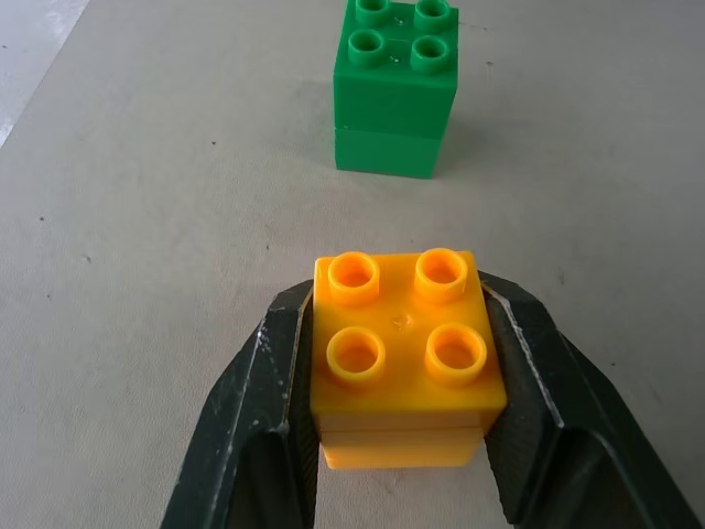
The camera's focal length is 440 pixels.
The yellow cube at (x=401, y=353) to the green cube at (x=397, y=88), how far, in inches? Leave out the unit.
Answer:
2.6
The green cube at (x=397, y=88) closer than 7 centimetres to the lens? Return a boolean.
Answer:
False
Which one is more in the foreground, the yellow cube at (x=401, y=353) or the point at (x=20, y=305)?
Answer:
yellow cube at (x=401, y=353)
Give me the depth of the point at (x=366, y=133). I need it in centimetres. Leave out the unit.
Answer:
12.4
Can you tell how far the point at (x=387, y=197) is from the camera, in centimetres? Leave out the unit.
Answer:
12.7
